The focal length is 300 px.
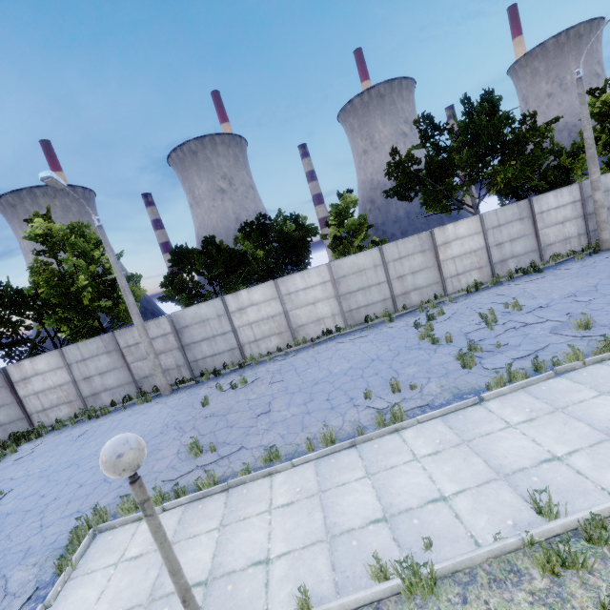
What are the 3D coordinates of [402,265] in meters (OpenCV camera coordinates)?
(5.25, -2.13, 16.39)

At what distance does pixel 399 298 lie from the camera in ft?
54.8

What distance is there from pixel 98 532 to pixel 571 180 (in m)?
30.2

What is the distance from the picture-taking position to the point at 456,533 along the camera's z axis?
14.3 feet

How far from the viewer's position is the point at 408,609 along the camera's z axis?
3.66 meters

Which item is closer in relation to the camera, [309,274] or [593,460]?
[593,460]

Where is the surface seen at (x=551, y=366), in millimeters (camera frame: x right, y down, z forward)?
(6093, 1520, 7543)

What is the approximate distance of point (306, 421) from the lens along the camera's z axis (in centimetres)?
859

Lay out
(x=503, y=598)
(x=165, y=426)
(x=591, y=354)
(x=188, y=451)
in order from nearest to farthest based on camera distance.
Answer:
(x=503, y=598), (x=591, y=354), (x=188, y=451), (x=165, y=426)

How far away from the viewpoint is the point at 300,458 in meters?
6.84

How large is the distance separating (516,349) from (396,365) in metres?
3.47

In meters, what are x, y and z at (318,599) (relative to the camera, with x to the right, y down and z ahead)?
(0.19, 3.94, 4.09)

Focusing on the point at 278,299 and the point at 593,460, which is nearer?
the point at 593,460

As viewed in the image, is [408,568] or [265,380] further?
[265,380]

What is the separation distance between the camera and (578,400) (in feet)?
20.1

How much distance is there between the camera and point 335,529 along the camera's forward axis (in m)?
5.02

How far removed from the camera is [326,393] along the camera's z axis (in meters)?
9.93

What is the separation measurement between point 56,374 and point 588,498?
67.0ft

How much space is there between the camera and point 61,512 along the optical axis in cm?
798

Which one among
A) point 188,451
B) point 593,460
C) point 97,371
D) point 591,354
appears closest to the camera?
point 593,460

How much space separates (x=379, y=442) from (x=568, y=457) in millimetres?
3241

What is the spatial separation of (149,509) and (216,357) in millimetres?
14401

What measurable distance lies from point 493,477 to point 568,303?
9058 millimetres
